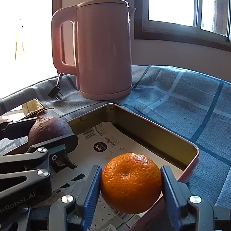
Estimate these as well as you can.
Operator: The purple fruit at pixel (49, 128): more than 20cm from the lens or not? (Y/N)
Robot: N.
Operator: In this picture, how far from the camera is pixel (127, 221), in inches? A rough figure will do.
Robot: ~5in.
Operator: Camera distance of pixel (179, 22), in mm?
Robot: ~1075mm.
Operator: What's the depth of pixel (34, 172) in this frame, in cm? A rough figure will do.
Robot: ~8cm.
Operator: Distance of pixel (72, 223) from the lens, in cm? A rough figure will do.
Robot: ~6cm.
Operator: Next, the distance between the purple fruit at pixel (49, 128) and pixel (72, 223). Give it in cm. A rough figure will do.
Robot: ~10cm.
